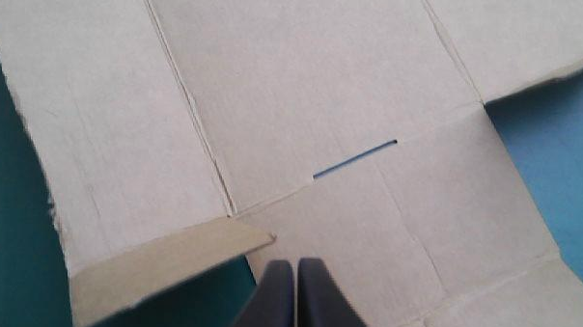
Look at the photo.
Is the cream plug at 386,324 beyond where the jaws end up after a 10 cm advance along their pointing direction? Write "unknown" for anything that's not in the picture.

unknown

How close are the fingertips to the box at 323,87, distance-wise (cm)? Digits only. Write "unknown" for anything that's not in the picture.

22

